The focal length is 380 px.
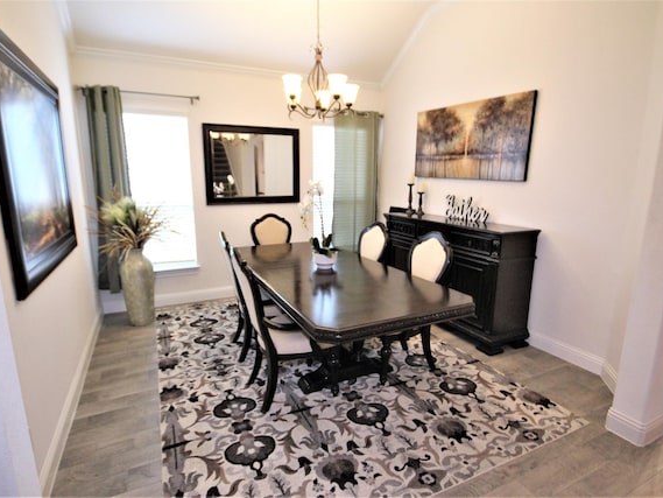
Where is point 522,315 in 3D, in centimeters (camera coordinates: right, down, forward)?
(171, 60, 337)

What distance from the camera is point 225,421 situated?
91.7 inches

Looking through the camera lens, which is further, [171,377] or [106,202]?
[106,202]

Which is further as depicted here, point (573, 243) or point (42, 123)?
point (573, 243)

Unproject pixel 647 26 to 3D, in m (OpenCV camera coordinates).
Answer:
(2.07, -1.46, 2.45)

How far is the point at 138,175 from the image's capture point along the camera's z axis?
162 inches

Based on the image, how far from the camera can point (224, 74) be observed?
4.28 m

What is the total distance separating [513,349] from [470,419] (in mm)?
1237

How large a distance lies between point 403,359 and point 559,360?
1.30 meters

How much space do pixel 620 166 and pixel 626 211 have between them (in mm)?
326

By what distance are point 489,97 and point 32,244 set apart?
3.68m

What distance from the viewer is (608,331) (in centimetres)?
283

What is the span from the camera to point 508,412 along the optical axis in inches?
95.4

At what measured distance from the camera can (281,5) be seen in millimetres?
3571

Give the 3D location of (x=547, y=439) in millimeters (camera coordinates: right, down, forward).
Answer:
(1249, 1100, 2176)

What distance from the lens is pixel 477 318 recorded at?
10.9 ft

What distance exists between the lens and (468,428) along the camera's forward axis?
2.27 metres

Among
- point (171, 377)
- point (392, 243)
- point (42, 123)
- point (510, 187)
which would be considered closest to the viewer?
point (42, 123)

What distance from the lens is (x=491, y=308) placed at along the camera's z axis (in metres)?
3.20

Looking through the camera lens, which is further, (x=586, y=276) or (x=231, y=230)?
(x=231, y=230)

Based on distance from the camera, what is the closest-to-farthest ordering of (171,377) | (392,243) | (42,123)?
(42,123)
(171,377)
(392,243)

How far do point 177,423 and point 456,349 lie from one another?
228cm

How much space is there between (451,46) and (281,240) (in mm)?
2730
